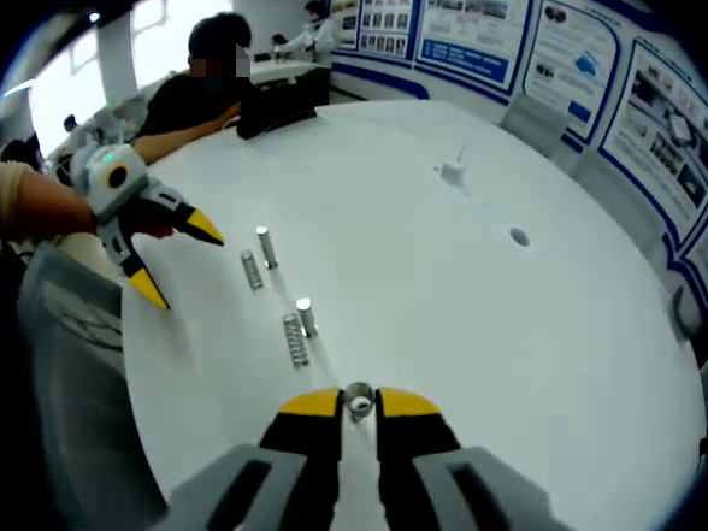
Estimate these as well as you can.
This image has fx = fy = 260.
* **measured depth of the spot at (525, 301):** 28.0 centimetres
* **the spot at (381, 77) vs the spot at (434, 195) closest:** The spot at (434, 195)
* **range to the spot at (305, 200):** 37.8 centimetres
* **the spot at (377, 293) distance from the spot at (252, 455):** 23.8 centimetres
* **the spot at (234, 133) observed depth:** 57.1 centimetres
